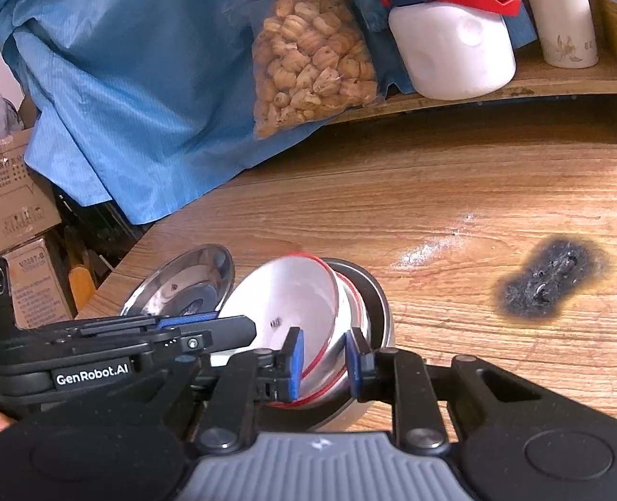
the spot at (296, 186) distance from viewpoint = 451 mm
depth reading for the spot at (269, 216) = 425 mm
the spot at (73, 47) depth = 405 mm
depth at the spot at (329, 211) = 374 mm
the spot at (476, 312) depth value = 207 mm
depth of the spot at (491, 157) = 317 mm
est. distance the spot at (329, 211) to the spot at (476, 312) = 204 mm
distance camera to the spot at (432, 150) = 375 mm
